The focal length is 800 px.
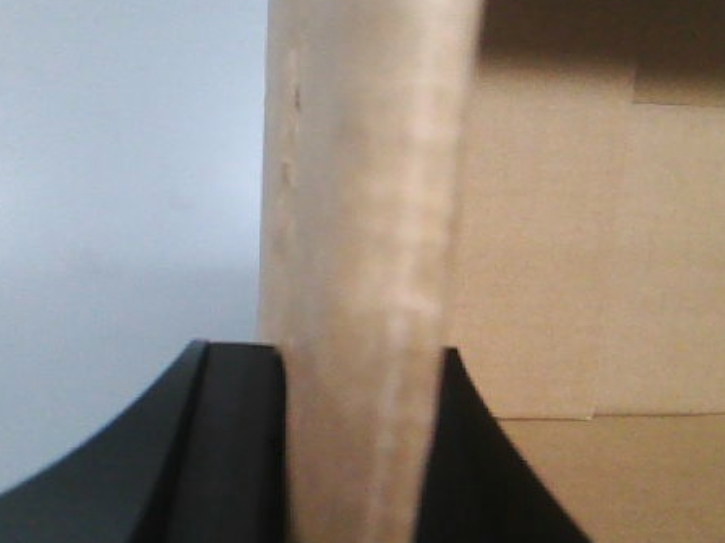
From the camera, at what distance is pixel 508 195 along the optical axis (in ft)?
1.099

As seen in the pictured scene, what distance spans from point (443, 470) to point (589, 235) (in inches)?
10.71

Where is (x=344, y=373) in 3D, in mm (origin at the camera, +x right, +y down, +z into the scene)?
(-2, 9, 74)

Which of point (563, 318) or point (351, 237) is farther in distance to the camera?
point (563, 318)

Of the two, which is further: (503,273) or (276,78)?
(503,273)

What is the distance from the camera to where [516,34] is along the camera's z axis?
12.59 inches

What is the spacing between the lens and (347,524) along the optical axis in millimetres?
73

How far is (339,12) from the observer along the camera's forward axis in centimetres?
8.1

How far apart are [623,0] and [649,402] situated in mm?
175

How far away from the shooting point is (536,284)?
0.345m

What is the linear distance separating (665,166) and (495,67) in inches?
3.35

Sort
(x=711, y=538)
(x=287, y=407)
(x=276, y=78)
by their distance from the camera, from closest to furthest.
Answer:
(x=287, y=407) → (x=276, y=78) → (x=711, y=538)

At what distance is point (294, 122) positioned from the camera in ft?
0.369

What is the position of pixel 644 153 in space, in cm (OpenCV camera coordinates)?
(11.7, -5.0, 34.2)

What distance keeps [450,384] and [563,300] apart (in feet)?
0.835

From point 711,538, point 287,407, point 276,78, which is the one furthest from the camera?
point 711,538

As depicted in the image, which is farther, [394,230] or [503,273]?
[503,273]

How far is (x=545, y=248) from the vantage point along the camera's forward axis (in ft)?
1.119

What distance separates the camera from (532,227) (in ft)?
1.110

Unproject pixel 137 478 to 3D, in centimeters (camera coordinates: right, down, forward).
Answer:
(-2.1, 1.9, 7.5)

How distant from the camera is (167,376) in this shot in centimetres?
10.2

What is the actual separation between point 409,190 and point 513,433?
298 millimetres

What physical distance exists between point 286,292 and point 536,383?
26.6 centimetres
